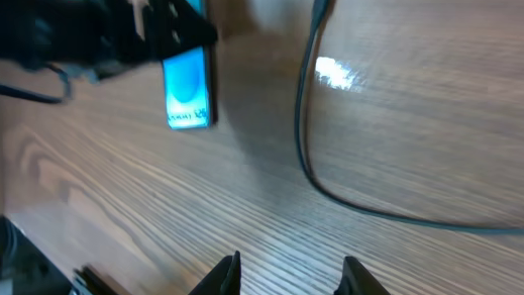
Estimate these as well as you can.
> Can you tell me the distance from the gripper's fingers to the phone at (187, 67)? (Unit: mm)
Approximately 281 mm.
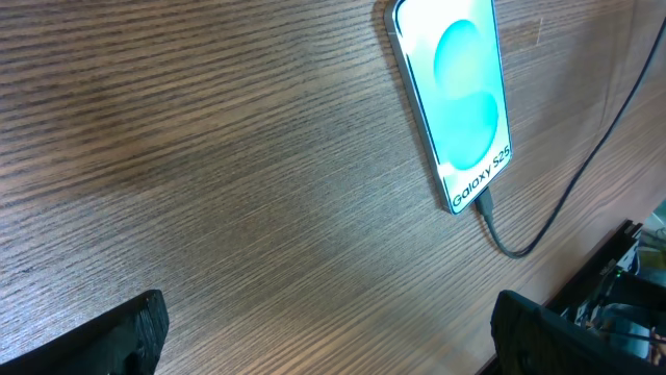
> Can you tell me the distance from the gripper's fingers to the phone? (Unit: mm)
Approximately 146 mm.
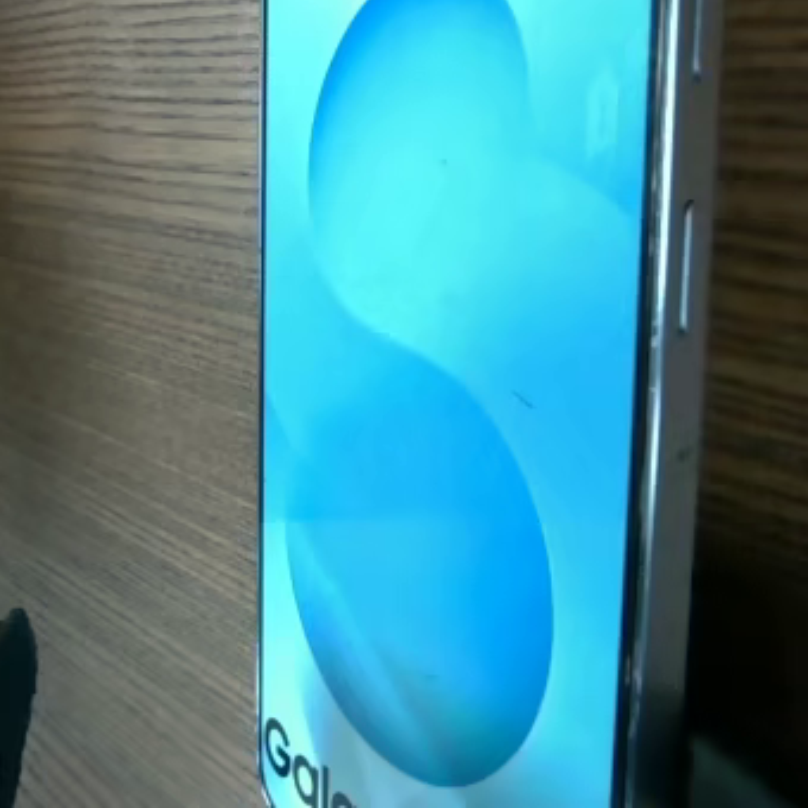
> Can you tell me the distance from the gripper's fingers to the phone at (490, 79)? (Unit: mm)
Approximately 69 mm.
